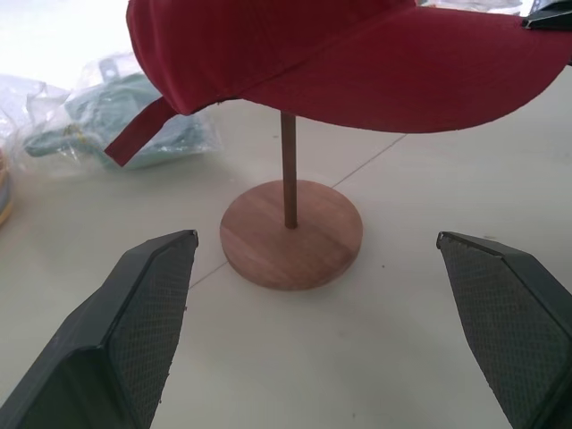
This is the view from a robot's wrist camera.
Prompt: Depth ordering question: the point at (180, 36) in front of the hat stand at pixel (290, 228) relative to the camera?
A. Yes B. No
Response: A. Yes

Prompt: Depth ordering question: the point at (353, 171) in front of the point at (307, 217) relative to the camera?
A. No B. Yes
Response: A. No

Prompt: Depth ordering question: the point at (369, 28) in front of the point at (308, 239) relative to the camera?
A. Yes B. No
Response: A. Yes

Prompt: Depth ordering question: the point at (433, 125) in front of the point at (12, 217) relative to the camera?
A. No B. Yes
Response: B. Yes

